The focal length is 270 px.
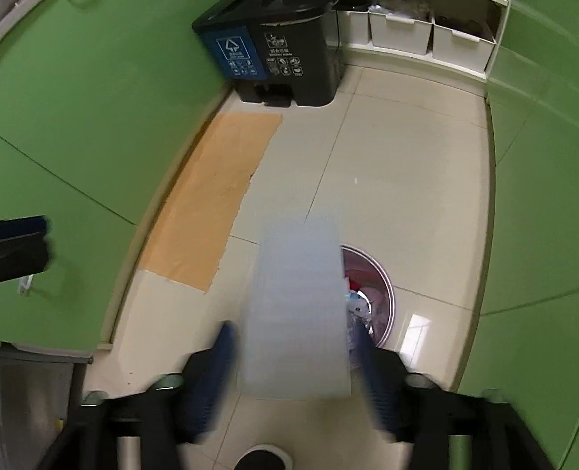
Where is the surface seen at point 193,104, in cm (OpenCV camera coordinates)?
(-32.1, -44.4, 80.3)

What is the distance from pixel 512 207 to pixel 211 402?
61.3 centimetres

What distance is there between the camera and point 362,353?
9.3cm

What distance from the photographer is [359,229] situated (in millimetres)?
648

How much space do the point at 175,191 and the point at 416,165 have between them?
736 mm

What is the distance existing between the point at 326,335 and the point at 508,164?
2.133 feet

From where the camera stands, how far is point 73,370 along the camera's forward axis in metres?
0.643

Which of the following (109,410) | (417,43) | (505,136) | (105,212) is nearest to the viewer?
(109,410)

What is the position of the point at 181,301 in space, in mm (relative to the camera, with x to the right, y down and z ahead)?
(-296, 177, 692)

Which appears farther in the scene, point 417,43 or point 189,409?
point 417,43

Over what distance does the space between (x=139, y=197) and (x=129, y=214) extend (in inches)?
2.21

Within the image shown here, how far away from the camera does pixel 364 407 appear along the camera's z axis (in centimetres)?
49.4

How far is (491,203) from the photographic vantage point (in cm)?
58.4

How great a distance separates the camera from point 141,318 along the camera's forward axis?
0.704 m

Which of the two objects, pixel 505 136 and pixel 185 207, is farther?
pixel 185 207

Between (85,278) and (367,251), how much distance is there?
0.738 meters

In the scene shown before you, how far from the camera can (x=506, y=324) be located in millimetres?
331

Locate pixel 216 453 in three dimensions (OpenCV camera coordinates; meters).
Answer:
(-0.195, 0.558, 0.519)

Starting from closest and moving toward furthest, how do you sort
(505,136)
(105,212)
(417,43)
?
(505,136) < (105,212) < (417,43)

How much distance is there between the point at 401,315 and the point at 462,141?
55.0 centimetres

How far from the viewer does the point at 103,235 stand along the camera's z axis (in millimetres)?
619

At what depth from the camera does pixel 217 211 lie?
2.517 feet

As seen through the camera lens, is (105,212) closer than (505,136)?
No
